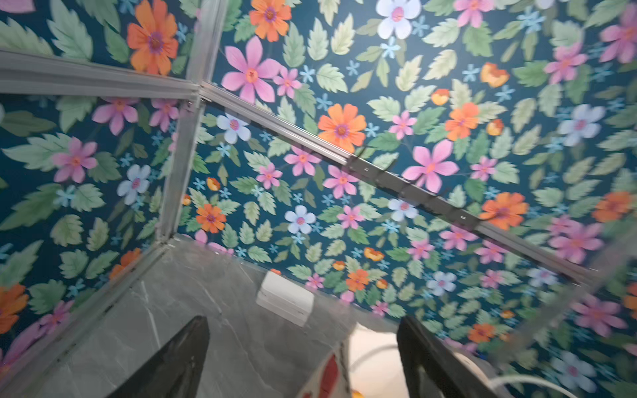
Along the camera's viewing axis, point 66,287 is 398 mm out.
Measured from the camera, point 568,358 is 690 mm away.
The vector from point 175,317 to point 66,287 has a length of 189 mm.
